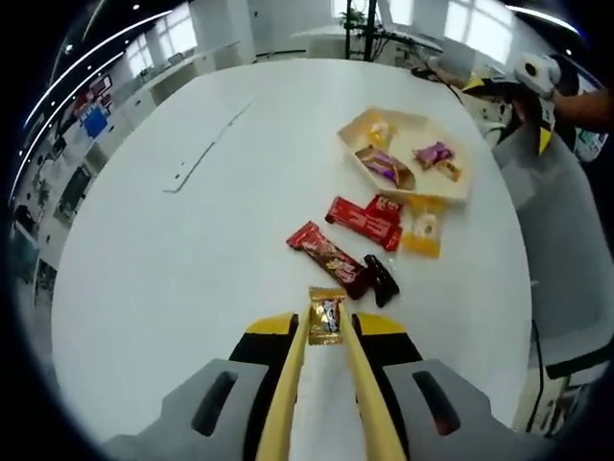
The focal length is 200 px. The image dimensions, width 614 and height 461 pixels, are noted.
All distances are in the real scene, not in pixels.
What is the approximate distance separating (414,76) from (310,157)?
0.604 m

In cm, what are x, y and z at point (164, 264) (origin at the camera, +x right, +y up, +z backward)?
(-21.5, -5.0, -21.2)

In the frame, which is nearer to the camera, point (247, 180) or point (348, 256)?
point (348, 256)

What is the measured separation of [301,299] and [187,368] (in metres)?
0.165

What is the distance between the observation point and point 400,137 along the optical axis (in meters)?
0.306

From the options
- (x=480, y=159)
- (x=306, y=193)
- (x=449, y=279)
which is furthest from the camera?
(x=480, y=159)

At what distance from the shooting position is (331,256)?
200mm

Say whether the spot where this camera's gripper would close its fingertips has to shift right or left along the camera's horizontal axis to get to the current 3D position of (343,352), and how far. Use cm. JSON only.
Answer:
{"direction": "right", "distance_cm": 2.3}

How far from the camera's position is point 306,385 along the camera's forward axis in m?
0.149

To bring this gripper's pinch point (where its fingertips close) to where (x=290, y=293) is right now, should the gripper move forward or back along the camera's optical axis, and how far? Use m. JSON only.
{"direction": "forward", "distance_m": 0.072}

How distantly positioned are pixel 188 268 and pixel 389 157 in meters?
0.296

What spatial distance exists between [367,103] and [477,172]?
271 mm

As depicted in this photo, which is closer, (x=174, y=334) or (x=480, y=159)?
(x=174, y=334)

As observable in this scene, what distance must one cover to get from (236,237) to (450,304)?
0.260m

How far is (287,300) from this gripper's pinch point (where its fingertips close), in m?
0.079

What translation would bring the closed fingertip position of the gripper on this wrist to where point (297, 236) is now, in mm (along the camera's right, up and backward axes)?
(-23, 41, -91)

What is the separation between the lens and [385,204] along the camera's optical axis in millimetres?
224

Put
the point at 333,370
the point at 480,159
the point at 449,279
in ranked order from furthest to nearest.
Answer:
the point at 480,159
the point at 449,279
the point at 333,370

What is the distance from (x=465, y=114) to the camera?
0.387m

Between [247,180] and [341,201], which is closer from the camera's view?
[341,201]

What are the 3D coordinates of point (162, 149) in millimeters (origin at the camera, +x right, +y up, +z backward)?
(-388, 191, -352)

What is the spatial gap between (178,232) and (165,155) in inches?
9.88

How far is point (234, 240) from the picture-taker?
228 millimetres

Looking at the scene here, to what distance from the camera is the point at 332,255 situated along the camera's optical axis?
20.0 cm

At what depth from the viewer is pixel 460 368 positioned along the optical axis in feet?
0.462

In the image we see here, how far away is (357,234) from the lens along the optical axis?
22.5 cm

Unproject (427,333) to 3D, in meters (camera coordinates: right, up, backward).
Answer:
(0.108, -0.109, -0.167)
